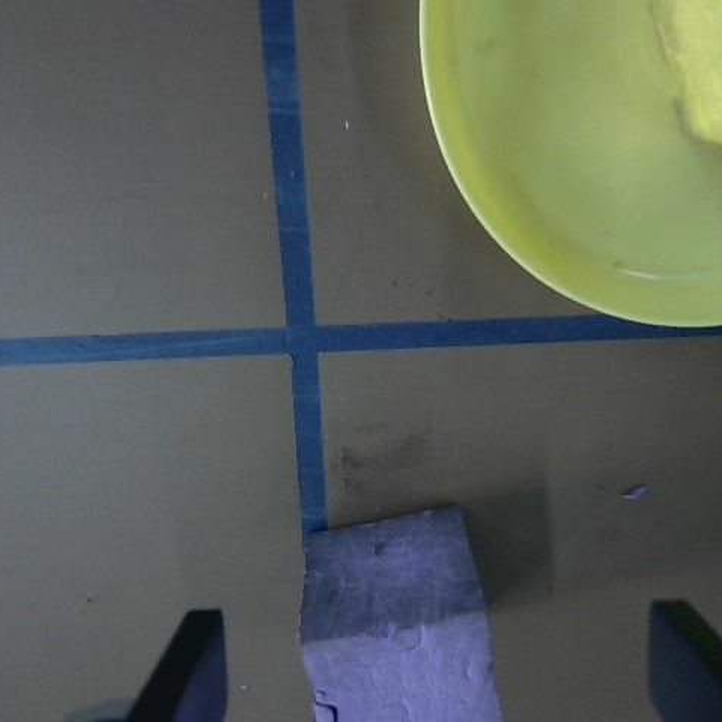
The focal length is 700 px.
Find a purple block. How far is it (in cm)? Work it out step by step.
Position in the image: (400, 617)
Endpoints: (301, 640), (486, 612)
Apparent span = sqrt((486 - 301)**2 + (640 - 612)**2) = 187 px
Actual span ~ 5.9 cm
Distance from the camera = focal length * actual span / apparent span = 700 * 5.9 / 187 = 22.1 cm
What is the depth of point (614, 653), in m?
0.306
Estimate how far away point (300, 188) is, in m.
0.224
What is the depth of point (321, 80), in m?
0.212
